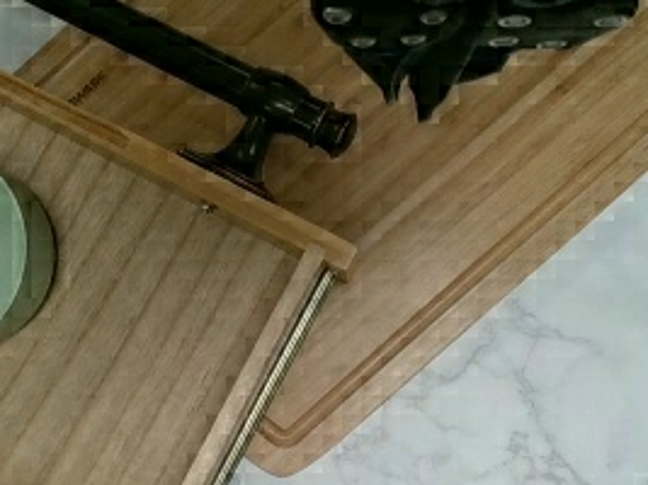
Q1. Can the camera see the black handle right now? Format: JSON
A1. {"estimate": true}

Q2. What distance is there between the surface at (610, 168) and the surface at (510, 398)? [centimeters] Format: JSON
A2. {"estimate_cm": 14.1}

